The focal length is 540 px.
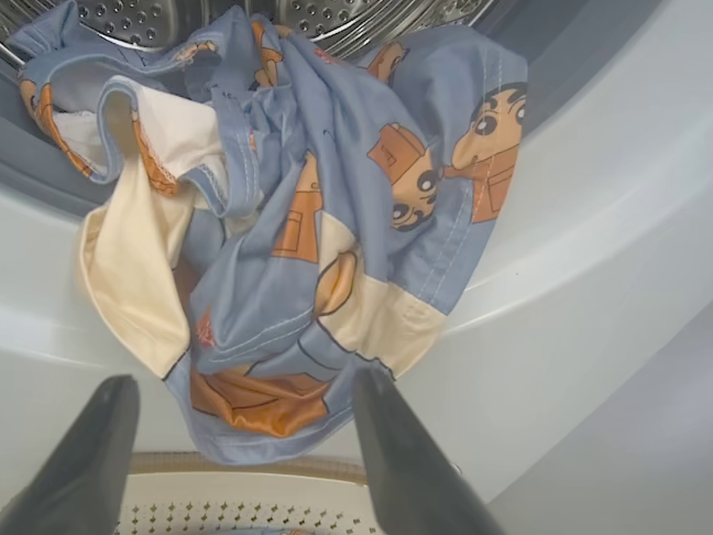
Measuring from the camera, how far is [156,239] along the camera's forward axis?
207 mm

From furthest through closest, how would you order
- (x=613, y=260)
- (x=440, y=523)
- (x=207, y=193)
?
(x=613, y=260), (x=207, y=193), (x=440, y=523)

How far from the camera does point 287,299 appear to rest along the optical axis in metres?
0.208

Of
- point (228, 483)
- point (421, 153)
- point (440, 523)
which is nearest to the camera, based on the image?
point (440, 523)

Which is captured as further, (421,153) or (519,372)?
(519,372)

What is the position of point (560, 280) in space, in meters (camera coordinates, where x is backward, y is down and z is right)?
(-0.294, 0.007, 0.102)

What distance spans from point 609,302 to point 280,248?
0.200 m

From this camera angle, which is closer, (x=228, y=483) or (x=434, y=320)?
(x=434, y=320)

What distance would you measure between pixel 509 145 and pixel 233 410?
0.171 metres

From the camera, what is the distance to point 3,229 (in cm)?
21.9

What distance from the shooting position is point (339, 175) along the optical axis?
0.713 feet

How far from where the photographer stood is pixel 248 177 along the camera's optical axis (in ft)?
0.650

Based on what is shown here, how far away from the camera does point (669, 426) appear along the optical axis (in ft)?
2.390

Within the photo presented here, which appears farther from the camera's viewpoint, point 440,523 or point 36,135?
point 36,135

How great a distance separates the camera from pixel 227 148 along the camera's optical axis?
19.9cm

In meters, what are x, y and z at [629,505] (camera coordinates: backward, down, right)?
(-0.609, 0.261, 0.297)

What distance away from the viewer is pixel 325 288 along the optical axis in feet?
0.702

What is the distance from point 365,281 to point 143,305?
8.9 cm

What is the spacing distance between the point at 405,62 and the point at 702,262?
18.8 centimetres

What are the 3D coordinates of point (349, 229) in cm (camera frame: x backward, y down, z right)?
(-21.3, -1.4, -0.3)

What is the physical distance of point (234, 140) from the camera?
0.205 meters
